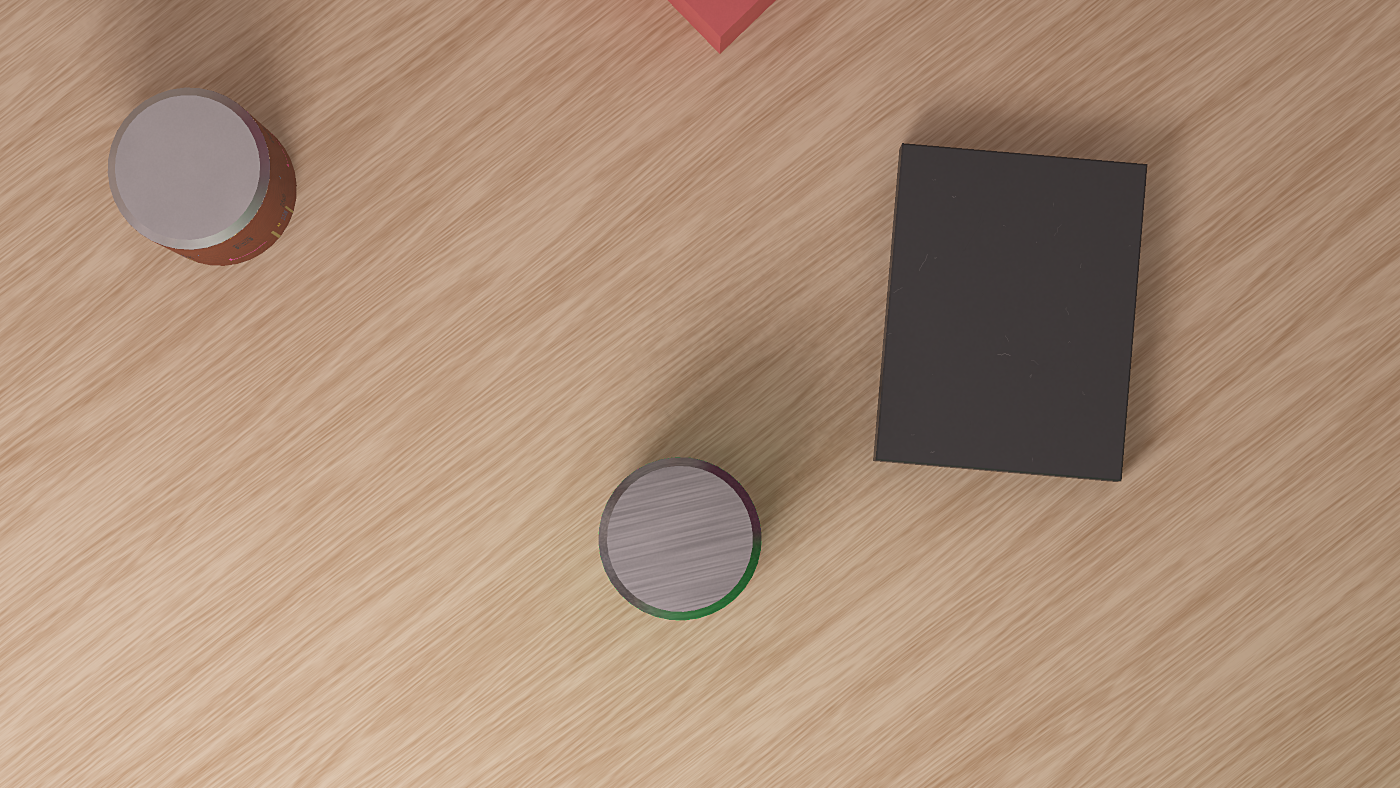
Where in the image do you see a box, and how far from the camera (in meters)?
(1010, 312), 1.629 meters

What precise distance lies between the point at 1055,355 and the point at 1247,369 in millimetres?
100

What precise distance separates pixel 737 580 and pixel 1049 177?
25.7 cm

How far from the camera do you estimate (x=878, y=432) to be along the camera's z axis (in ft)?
5.34

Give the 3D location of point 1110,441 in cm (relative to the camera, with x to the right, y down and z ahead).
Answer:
(19.6, 2.3, 162.7)

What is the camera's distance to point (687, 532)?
154.2 cm

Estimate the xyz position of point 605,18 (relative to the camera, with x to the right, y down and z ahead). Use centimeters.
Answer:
(-4.6, -18.3, 166.1)

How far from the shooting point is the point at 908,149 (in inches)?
64.26

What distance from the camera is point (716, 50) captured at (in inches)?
65.33

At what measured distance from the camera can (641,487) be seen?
154.3 cm

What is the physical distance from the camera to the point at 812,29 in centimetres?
166.1

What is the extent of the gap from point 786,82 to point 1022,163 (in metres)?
0.12

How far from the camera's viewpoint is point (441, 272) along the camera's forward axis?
5.435 ft

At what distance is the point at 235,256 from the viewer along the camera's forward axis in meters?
1.62

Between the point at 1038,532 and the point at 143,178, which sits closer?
the point at 143,178

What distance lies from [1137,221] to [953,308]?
0.320 ft

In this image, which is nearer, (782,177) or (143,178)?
(143,178)
